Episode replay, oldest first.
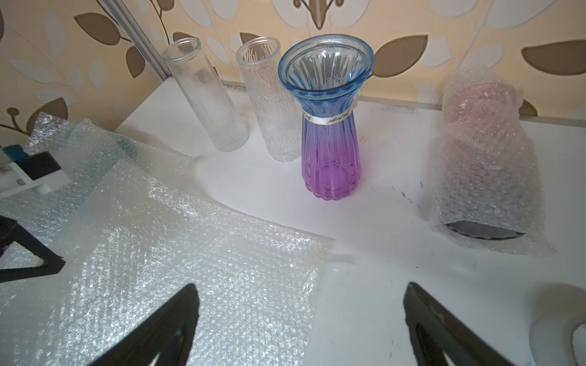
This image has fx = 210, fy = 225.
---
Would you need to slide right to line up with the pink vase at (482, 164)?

Yes.

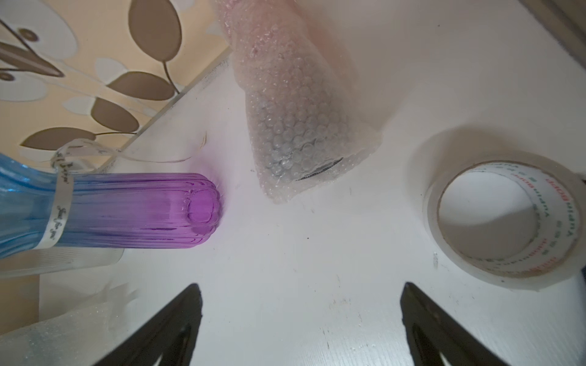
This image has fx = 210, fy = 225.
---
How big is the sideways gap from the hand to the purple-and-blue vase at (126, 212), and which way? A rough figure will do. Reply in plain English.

In the left-right direction, the purple-and-blue vase at (126, 212) is displaced from the claw by 18 centimeters left.

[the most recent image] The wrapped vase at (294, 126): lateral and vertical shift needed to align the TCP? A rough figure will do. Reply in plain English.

In the plane normal to the approach direction, the tool must move to align with the wrapped vase at (294, 126) by 0 centimeters left and 5 centimeters up.

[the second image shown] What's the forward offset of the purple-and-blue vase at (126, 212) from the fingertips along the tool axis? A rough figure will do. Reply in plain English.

The along-axis distance from the fingertips to the purple-and-blue vase at (126, 212) works out to 11 centimeters.

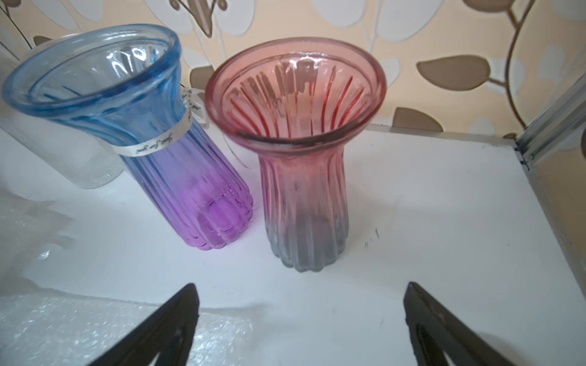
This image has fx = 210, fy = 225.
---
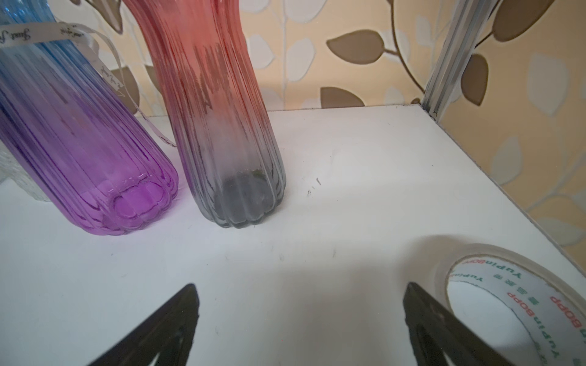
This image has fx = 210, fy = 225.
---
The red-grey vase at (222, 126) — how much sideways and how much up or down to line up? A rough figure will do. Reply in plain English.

To center the red-grey vase at (222, 126) on the tool axis, the gripper moves 6 centimeters left and 5 centimeters up.

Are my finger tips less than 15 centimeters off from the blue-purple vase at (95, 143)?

No.

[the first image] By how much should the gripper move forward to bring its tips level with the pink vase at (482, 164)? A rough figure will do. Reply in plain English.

For the fingertips to be even with the pink vase at (482, 164), the arm must advance 18 centimeters.

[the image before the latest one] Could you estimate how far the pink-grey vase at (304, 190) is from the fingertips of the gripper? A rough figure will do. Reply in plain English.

Straight-line range from the fingertips to the pink-grey vase at (304, 190): 7 centimeters.

